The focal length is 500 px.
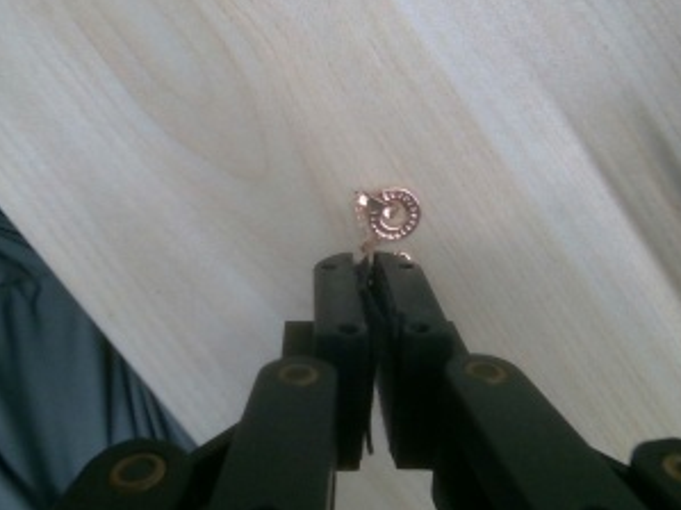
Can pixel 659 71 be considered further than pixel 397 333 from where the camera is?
Yes

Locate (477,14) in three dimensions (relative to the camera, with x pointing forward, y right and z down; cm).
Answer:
(10.8, 2.9, -5.2)

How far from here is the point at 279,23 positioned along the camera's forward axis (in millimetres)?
111

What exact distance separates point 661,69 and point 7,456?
233mm

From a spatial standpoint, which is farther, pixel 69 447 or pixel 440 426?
pixel 69 447

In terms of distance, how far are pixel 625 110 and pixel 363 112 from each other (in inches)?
2.24

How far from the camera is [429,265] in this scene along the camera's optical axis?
121mm

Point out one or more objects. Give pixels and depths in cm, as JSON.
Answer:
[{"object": "small rose-gold spiral ornament", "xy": [388, 215], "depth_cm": 11.9}, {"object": "wooden table", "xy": [575, 158], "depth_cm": 11.3}]

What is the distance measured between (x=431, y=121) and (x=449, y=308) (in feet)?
0.147

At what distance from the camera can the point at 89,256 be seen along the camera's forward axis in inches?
4.99

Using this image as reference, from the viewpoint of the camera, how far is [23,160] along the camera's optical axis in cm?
12.2

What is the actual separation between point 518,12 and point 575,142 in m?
0.031

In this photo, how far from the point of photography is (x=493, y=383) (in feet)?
0.226

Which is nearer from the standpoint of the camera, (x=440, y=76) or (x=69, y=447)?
(x=440, y=76)

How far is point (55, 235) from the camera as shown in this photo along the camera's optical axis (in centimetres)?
12.6

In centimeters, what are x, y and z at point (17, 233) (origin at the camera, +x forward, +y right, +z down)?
(21.3, -14.4, -1.0)

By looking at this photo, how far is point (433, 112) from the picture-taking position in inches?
4.46

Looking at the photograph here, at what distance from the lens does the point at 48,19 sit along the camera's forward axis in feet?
0.376
